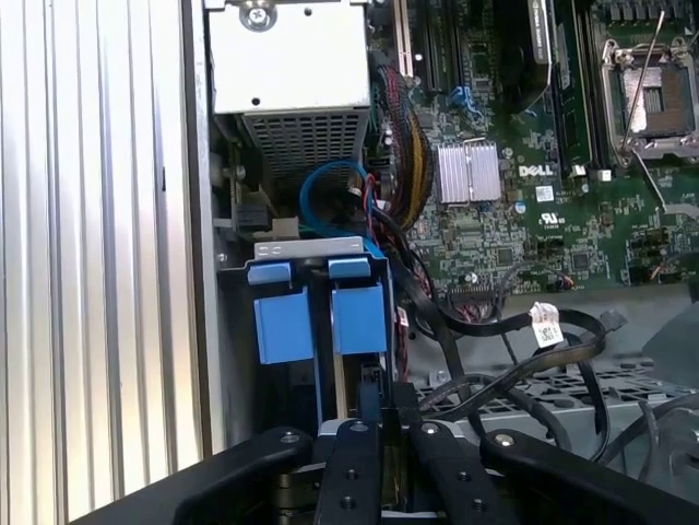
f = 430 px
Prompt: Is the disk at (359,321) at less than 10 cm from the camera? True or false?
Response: false

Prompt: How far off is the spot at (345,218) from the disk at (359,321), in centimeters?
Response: The distance is about 9.8 cm.

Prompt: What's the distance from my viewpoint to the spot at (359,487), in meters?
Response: It's 0.087 m away.

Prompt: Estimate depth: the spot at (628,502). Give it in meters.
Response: That's 0.081 m.

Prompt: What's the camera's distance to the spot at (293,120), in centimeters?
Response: Around 17.9 cm.

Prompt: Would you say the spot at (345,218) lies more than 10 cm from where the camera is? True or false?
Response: true

